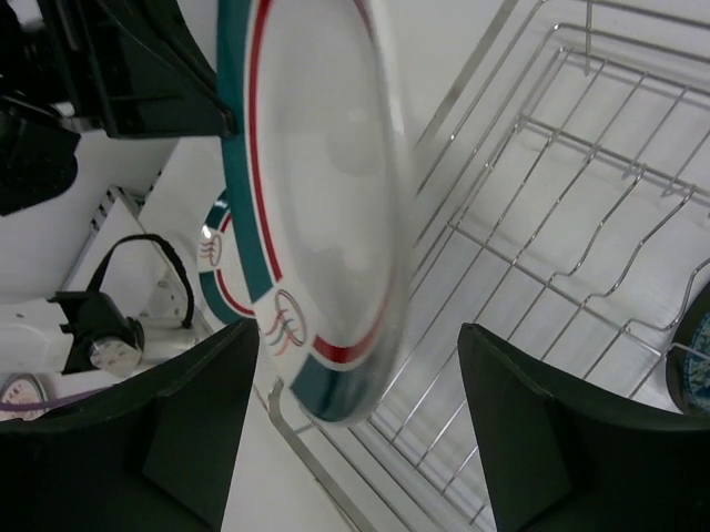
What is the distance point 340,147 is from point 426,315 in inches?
10.19

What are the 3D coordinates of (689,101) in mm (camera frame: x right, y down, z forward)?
(247, -129, 326)

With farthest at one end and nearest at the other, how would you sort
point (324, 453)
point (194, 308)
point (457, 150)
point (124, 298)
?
point (124, 298)
point (194, 308)
point (324, 453)
point (457, 150)

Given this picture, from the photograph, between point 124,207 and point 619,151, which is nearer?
point 619,151

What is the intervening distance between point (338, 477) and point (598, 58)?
17.95 inches

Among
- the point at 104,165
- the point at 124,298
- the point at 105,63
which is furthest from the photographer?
the point at 104,165

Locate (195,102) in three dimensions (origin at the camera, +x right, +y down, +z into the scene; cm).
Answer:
(-9.4, -9.5, 24.2)

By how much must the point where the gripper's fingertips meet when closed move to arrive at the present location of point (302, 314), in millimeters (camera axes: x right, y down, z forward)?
(-27, 0, 68)

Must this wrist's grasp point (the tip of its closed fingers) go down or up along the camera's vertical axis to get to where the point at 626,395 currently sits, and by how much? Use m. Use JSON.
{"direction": "down", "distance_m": 0.071}

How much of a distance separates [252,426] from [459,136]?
0.391 metres

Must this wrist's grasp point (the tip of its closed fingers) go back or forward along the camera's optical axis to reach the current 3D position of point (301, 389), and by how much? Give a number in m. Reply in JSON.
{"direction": "forward", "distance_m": 0.056}

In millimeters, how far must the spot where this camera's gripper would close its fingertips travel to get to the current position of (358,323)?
24

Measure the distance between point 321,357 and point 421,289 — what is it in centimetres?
23.9

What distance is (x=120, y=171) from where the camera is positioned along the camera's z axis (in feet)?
2.470

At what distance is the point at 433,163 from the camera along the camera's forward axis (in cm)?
43.3

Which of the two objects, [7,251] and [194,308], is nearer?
[194,308]

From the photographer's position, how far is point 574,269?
0.351 metres

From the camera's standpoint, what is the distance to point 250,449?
503 mm

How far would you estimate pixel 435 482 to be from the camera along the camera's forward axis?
15.38 inches

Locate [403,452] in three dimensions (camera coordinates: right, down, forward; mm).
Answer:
(38, 170, 407)

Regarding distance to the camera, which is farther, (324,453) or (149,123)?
(324,453)

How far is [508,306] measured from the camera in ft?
1.235

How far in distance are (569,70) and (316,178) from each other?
11.55 inches

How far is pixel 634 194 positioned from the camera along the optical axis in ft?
1.108

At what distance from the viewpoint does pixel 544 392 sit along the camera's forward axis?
86 millimetres

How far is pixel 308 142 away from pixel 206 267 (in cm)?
40.5

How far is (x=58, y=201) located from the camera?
0.720 meters
